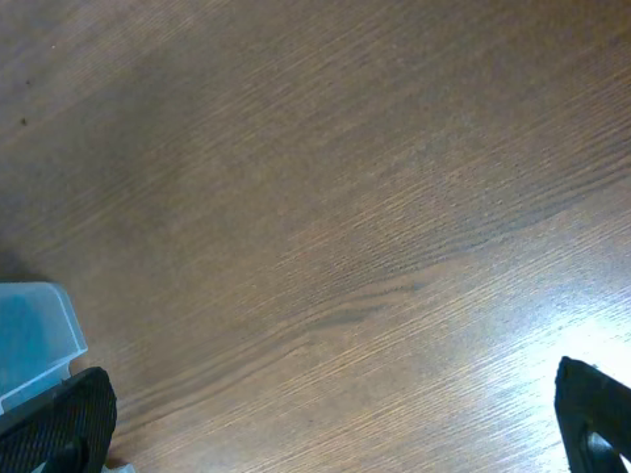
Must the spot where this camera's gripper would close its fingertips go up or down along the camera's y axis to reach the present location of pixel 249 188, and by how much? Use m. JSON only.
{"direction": "up", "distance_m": 0.073}

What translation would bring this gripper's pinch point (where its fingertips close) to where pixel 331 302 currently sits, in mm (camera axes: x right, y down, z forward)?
(13, 18, 241)

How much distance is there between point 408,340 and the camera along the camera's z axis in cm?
32.9

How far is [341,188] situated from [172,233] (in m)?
0.143

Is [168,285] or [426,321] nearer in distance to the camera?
[426,321]

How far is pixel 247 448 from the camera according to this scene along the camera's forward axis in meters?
0.346

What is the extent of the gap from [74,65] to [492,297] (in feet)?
1.287

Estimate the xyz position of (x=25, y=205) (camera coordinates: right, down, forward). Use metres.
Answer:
(-0.252, -0.027, 0.367)

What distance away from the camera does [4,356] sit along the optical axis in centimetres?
28.7

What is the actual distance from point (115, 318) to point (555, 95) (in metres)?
0.391

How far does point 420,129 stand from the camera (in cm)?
32.6

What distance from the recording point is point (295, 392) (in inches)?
13.40

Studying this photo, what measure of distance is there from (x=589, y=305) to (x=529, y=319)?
0.044m

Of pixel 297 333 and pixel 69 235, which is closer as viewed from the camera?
pixel 297 333

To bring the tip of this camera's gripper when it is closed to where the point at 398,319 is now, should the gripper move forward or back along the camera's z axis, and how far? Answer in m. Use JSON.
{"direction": "forward", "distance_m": 0.235}

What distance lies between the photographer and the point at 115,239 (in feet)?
1.173

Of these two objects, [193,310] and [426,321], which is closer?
[426,321]

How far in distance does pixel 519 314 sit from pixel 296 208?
188 millimetres

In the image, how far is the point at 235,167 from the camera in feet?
1.130

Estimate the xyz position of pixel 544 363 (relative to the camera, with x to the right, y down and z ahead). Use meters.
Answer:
(0.172, 0.095, 0.317)

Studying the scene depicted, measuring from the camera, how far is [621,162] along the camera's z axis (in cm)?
30.9

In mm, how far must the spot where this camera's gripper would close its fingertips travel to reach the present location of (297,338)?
250

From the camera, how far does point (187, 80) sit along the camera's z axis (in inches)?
13.73

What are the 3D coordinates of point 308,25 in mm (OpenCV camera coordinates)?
(-6, -167, 336)
